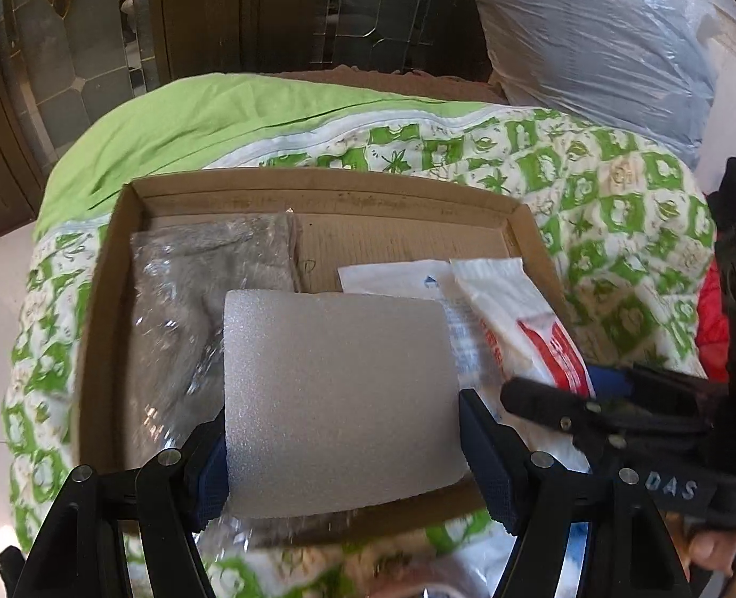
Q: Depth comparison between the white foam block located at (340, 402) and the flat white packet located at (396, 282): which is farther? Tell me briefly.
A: The flat white packet lies farther out.
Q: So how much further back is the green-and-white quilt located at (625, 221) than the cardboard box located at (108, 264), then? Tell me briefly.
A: Something like 71 mm.
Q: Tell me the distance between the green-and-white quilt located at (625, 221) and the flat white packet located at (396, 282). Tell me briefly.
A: My estimate is 214 mm.
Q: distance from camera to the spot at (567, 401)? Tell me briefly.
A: Roughly 111 mm from the viewpoint.
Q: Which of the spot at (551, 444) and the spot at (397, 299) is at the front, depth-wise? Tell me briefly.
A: That would be the spot at (397, 299).
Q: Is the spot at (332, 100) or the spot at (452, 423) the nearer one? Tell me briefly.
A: Going with the spot at (452, 423).
